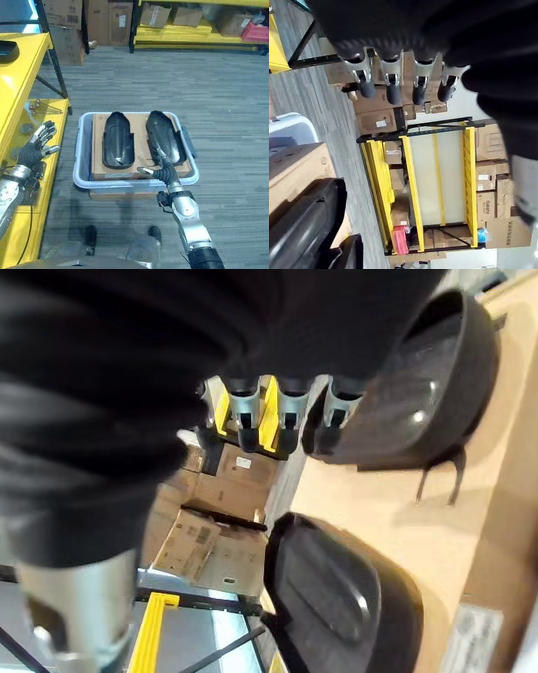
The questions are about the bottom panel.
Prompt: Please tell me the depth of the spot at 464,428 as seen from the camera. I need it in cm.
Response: 24 centimetres

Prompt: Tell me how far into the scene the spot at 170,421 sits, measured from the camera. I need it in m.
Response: 0.08 metres

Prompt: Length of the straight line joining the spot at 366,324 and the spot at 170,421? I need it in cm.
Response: 7 centimetres

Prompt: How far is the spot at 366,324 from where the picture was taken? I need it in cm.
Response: 10 centimetres

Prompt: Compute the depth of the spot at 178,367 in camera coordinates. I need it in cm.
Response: 7 centimetres

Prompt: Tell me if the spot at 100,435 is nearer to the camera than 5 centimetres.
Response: no

